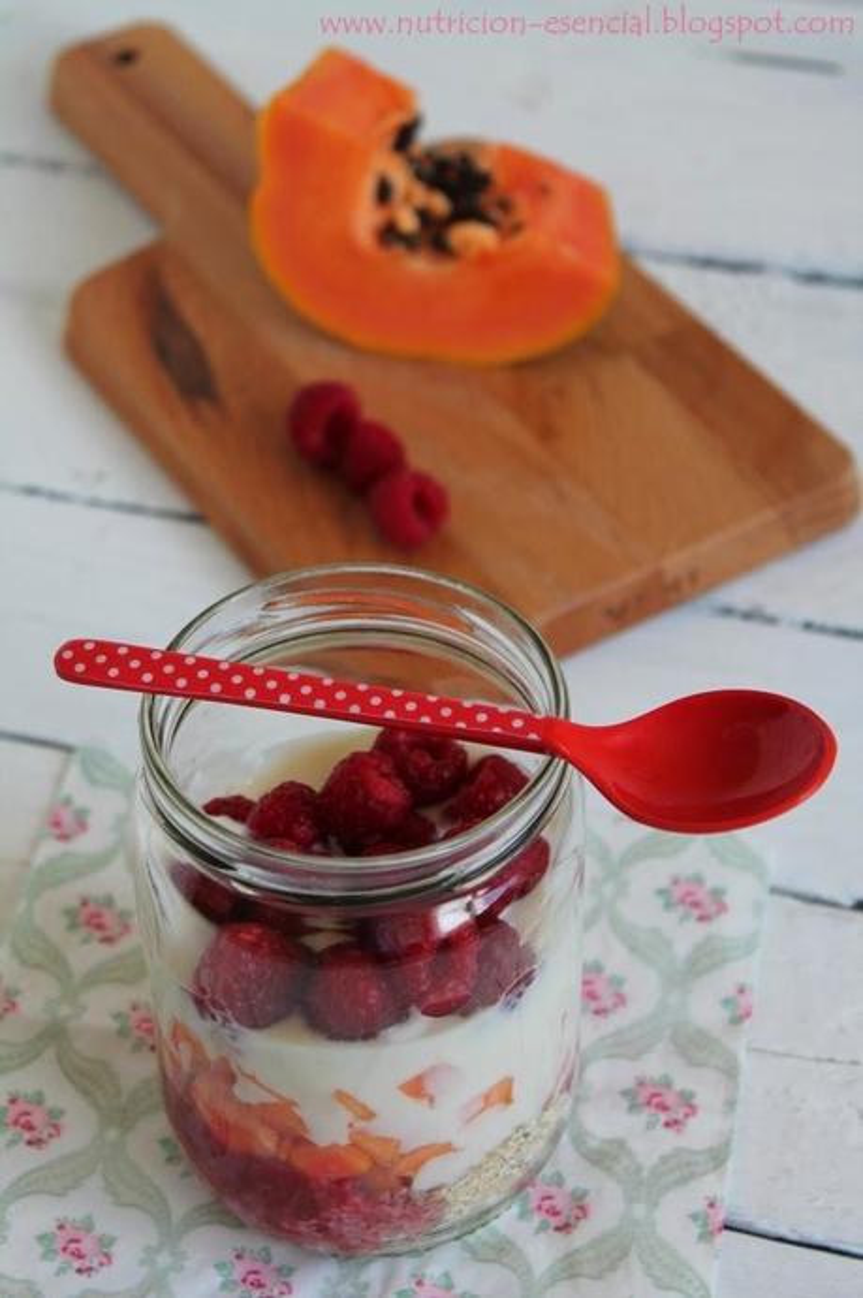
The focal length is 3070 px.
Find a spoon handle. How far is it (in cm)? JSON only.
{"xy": [296, 693], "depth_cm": 59.3}
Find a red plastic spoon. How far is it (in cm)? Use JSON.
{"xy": [619, 759], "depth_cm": 61.0}
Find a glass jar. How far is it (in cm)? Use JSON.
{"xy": [369, 949], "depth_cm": 58.6}
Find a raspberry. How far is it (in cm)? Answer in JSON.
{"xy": [249, 975], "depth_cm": 58.6}
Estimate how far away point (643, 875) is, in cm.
71.5
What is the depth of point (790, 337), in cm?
88.5
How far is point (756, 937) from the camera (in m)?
0.70
